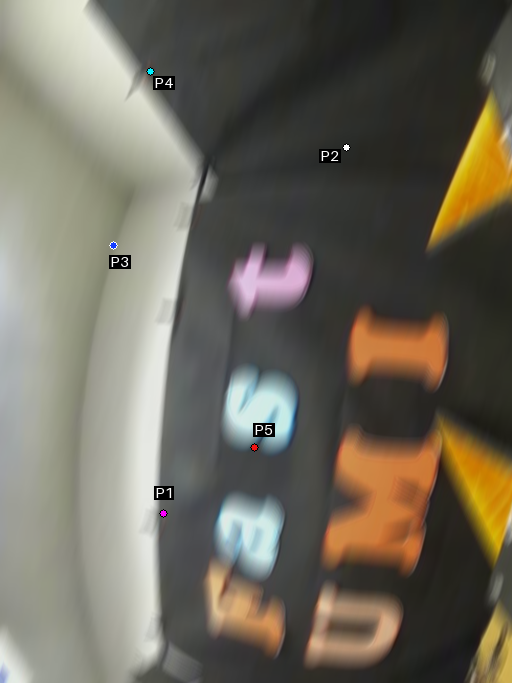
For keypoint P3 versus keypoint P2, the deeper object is keypoint P3.
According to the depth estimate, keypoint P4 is 30 inches from the camera.
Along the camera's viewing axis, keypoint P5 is 38 inches out.
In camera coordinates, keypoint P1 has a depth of 43 inches.
